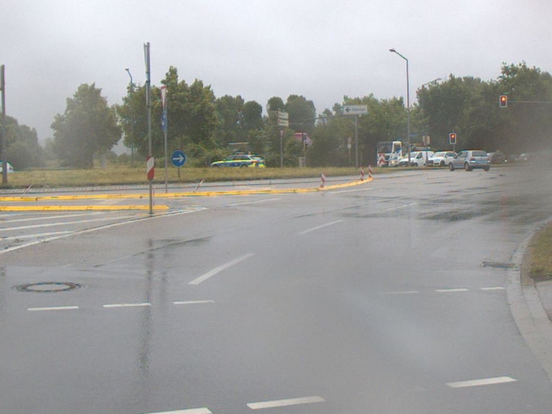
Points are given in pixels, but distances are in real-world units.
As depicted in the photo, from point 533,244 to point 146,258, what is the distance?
1023 centimetres

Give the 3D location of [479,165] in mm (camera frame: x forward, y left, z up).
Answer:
(63703, -14314, 2770)

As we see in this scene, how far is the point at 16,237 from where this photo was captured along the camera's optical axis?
15.5 m

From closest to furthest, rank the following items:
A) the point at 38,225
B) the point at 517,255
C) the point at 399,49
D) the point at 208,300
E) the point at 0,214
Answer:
1. the point at 208,300
2. the point at 517,255
3. the point at 38,225
4. the point at 0,214
5. the point at 399,49

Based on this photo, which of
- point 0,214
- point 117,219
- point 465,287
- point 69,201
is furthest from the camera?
point 69,201

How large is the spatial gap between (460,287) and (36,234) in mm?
8676

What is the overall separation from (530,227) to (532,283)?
22.7 feet

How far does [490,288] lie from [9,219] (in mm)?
12189

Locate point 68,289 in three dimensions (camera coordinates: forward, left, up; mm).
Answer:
(10117, 2261, -848)

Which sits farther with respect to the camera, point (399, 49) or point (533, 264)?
point (399, 49)

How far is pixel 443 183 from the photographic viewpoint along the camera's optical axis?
32.9 meters

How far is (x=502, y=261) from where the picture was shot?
1259 centimetres

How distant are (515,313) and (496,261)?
158 inches

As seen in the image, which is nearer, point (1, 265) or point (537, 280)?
point (537, 280)

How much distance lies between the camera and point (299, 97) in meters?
45.5

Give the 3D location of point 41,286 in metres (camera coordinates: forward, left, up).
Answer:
(10.09, 2.55, -0.82)

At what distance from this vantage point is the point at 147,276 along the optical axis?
20836mm

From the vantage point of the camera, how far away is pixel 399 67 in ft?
148

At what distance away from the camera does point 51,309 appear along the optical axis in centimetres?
878

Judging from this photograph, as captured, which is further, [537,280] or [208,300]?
[537,280]

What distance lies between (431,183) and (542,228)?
18.3m

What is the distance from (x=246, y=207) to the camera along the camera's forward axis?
22.5 meters

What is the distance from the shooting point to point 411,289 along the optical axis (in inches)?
389
